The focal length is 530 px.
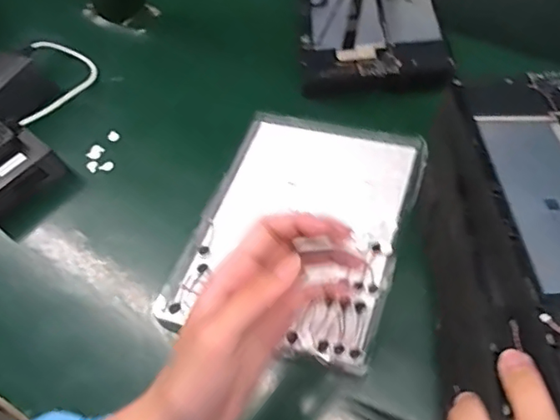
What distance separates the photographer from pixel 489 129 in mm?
302

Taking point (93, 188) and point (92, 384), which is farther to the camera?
point (93, 188)

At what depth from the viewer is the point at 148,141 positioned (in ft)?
1.840

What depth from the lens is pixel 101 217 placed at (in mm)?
559

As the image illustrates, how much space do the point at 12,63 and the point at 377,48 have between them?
0.366 metres

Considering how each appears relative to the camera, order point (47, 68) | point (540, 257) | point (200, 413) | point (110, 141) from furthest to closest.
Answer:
point (47, 68)
point (110, 141)
point (200, 413)
point (540, 257)

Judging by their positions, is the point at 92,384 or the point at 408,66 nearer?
the point at 92,384

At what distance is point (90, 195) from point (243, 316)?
32.7cm

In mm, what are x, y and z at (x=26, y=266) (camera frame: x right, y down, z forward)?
(-209, 46, 483)

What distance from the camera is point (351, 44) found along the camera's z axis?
525 millimetres

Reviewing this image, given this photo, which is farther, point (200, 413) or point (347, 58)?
point (347, 58)

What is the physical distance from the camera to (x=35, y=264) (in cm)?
48.3

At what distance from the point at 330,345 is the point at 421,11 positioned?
1.185 ft

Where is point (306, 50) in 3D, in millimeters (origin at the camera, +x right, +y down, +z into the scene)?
(28, -161, 524)

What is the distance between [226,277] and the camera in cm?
29.3

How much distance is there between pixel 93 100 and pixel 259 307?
37.6 cm

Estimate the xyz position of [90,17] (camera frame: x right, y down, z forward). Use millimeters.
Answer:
(-223, -232, 661)

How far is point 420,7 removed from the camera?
53.8 cm

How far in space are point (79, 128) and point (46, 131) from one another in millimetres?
30

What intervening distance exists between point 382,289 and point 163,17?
43.4cm

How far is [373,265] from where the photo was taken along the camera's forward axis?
0.410m

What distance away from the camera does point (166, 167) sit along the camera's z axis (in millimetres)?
575

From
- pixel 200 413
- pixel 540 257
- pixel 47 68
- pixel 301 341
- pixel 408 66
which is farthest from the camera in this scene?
pixel 47 68
